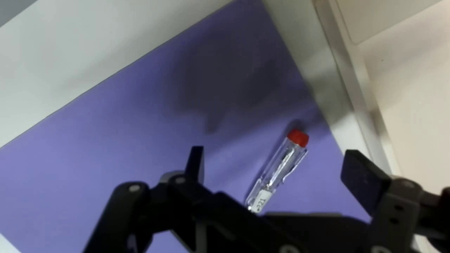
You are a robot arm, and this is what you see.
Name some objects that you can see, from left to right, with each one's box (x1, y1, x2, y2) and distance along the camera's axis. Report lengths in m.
1. purple paper sheet: [0, 0, 367, 253]; 0.185 m
2. clear screwdriver: [245, 129, 309, 213]; 0.185 m

